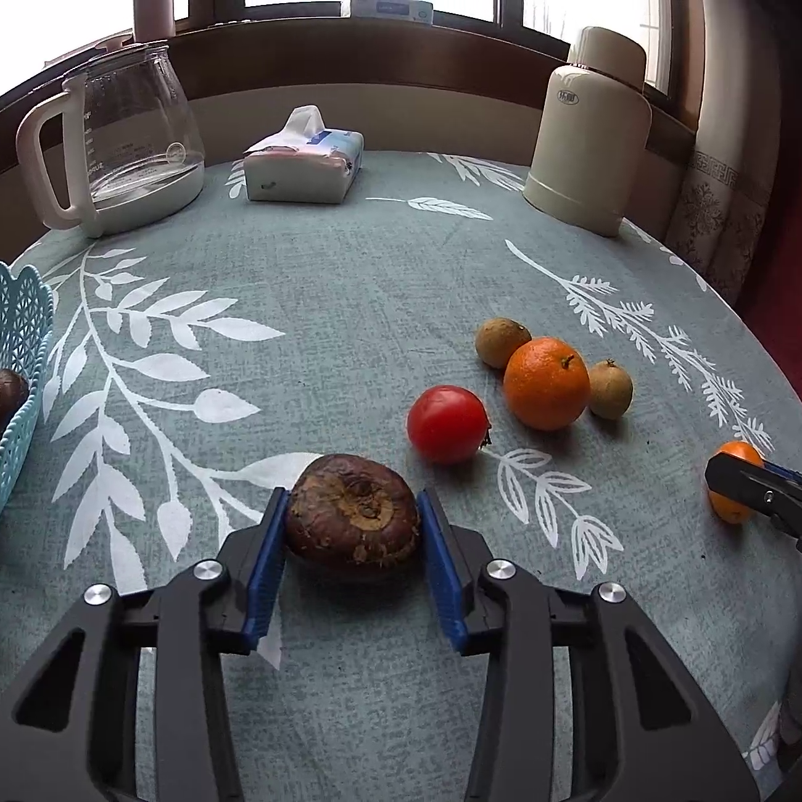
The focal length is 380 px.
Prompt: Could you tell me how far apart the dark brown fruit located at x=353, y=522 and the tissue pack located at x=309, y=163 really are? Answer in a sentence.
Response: It comes to 29.8 cm.

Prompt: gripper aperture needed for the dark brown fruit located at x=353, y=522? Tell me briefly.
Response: Around 3.8 cm across.

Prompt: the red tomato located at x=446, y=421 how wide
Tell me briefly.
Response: The red tomato located at x=446, y=421: about 2.9 cm.

